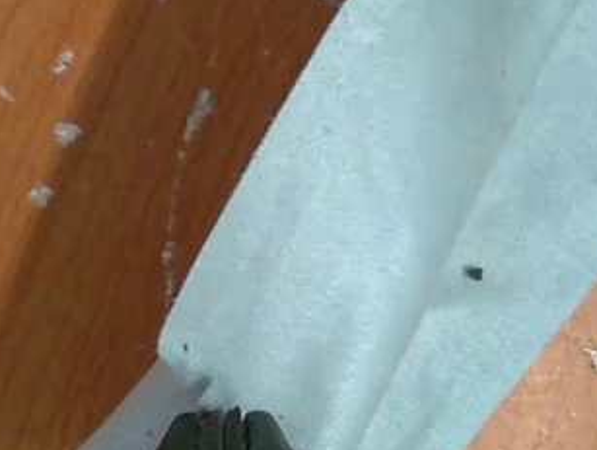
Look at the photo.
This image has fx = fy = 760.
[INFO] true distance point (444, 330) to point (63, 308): 6.9 centimetres
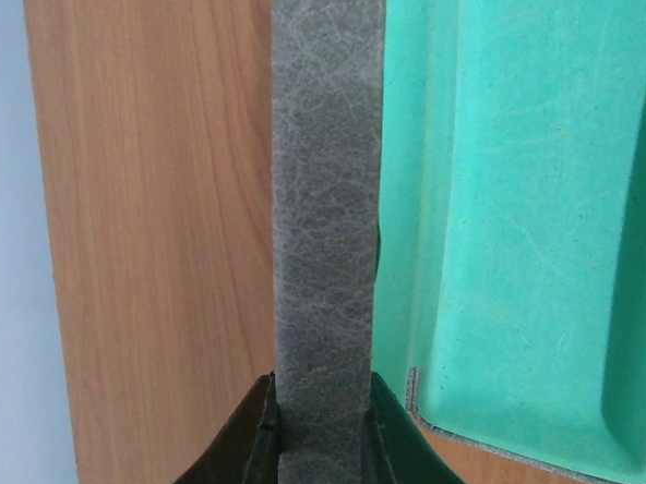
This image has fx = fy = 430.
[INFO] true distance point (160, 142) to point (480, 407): 18.5 centimetres
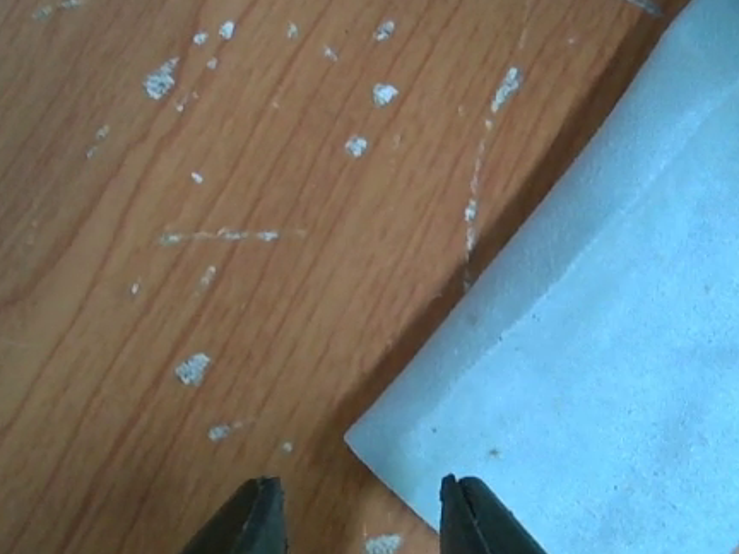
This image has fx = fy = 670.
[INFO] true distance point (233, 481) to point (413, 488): 3.2 centimetres
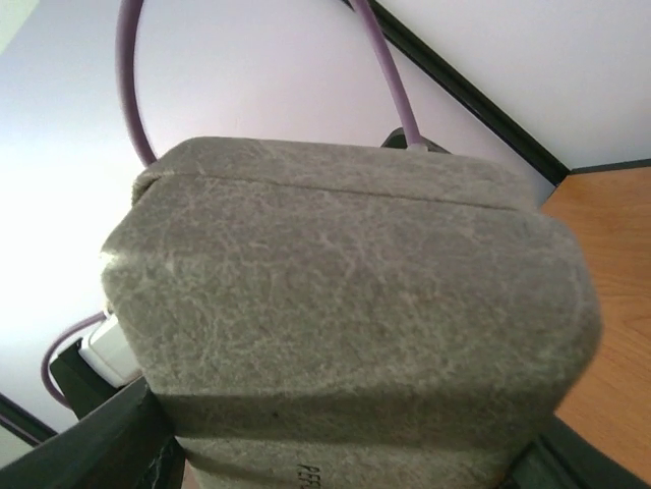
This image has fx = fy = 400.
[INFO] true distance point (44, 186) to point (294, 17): 54.5 centimetres
